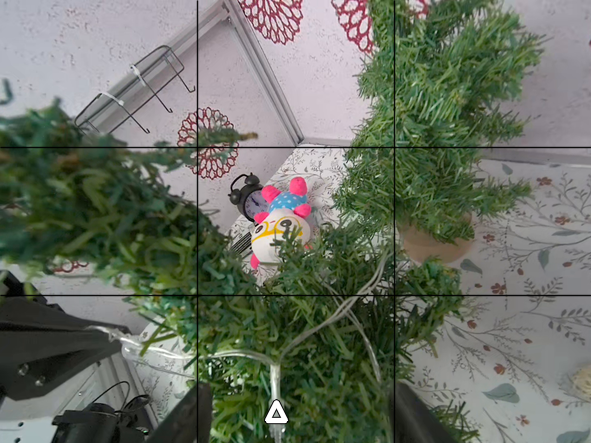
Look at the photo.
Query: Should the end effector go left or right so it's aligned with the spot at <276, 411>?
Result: left
